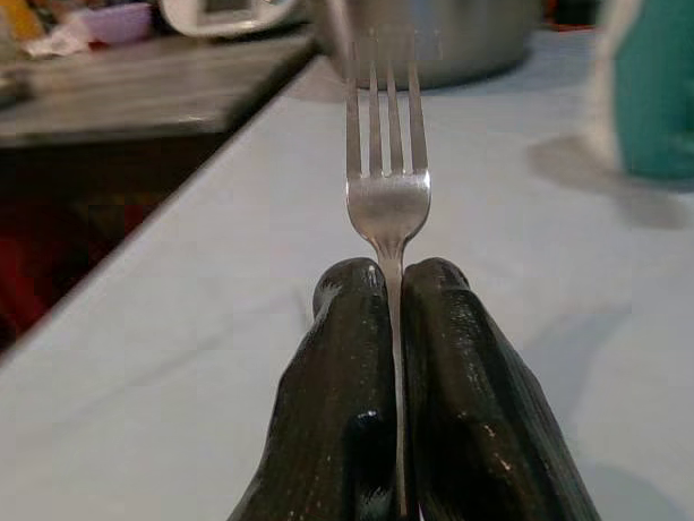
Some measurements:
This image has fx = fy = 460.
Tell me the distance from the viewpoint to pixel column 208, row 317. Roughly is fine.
8 in
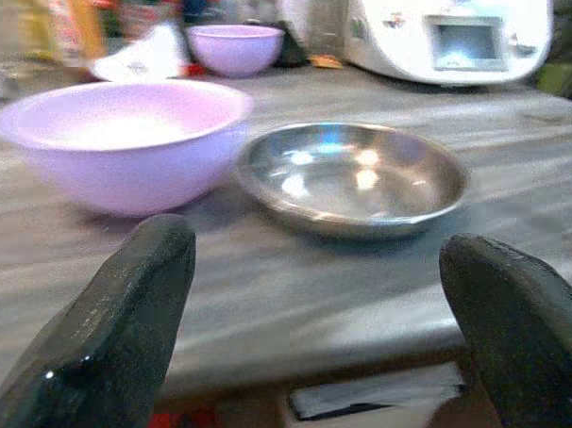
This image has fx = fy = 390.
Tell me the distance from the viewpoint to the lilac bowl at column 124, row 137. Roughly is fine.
12 in
